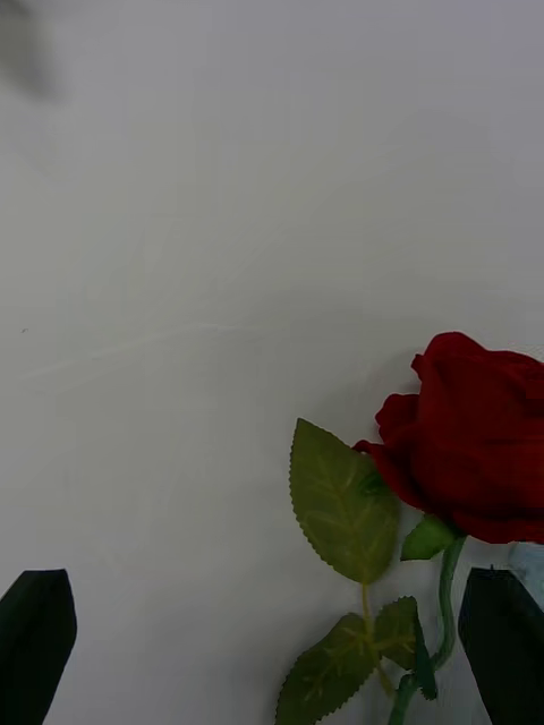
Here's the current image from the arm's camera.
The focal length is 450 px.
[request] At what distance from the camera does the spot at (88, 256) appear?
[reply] ~19.8 centimeters.
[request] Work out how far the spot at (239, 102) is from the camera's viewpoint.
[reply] ~20.9 centimeters.
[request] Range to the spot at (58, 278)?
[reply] ~19.7 centimeters.
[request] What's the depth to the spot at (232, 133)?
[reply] ~20.7 centimeters.
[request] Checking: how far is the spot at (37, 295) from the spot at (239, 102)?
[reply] ~12.9 centimeters.
